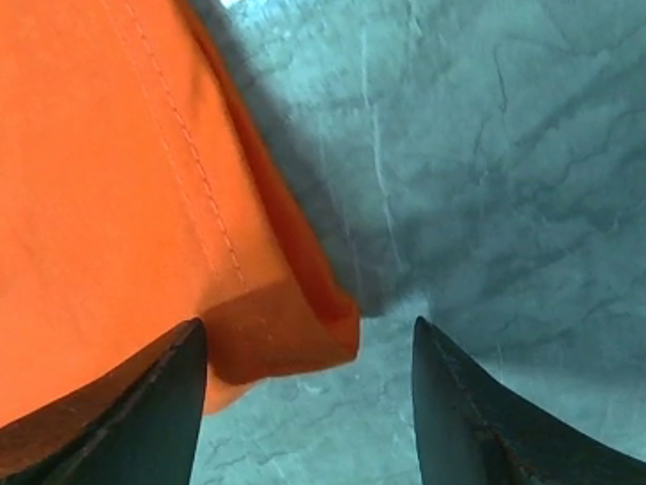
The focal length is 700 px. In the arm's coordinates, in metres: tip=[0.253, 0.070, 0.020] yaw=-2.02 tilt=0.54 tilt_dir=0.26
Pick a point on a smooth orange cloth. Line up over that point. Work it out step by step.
Smooth orange cloth: pixel (11, 169)
Going straight down, the gripper lands at: (306, 339)
Error right in the picture ≈ -0.081 m
Error up in the picture ≈ 0.025 m
Picture right, in the arm's axes = (cos(yaw), sin(yaw)) = (cos(-2.02), sin(-2.02)) = (-0.434, -0.901)
Picture up, in the arm's axes = (-sin(yaw), cos(yaw)) = (0.901, -0.434)
Move = error right * picture right + error up * picture up = -0.081 * (-0.434, -0.901) + 0.025 * (0.901, -0.434) = (0.058, 0.062) m
Goal = tip + move = (0.253, 0.070) + (0.058, 0.062) = (0.311, 0.132) m
Distance to move = sqrt(0.058^2 + 0.062^2) = 0.085 m
Lined up to begin with (within 0.02 m)? 0.085 >= 0.02, so no
